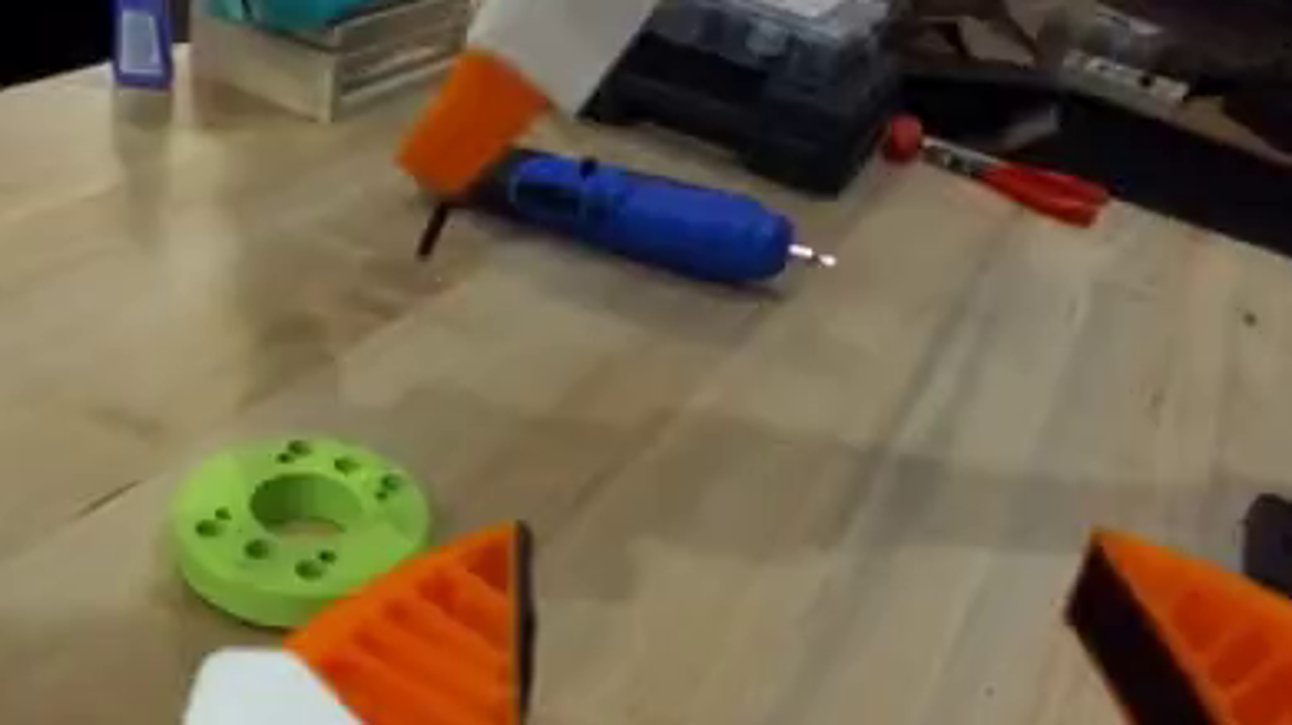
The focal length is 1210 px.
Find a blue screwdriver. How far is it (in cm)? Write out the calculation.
Pixel: (657, 216)
Opposite edges: (643, 264), (662, 180)
Apparent size = √((662 - 643)² + (264 - 180)²) = 86 px
Real size ≈ 4.5 cm
Depth = focal length · real size / apparent size = 1210 · 4.5 / 86 = 63.3 cm
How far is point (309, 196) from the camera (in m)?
0.667
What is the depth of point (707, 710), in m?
0.401
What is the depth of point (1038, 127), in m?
1.066
